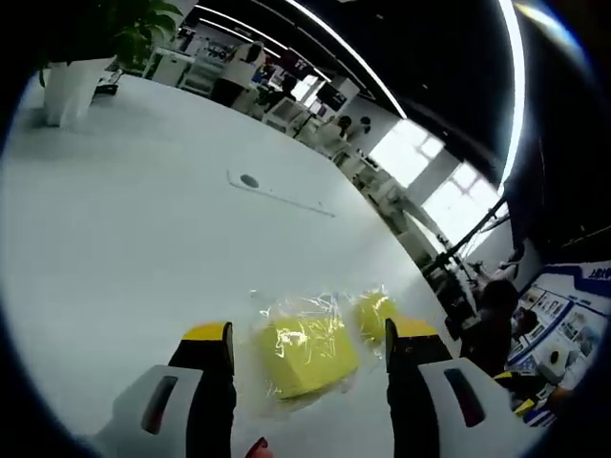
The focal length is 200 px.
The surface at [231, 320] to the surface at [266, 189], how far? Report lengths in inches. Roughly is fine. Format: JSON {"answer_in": 11}
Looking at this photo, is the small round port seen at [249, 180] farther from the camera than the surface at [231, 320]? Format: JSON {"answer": true}
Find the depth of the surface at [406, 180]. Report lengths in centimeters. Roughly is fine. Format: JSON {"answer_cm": 475}
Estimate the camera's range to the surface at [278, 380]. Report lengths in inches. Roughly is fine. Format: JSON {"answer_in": 5}
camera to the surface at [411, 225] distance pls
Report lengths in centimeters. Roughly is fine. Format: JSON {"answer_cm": 205}
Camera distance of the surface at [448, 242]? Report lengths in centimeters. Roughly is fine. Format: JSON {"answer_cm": 371}
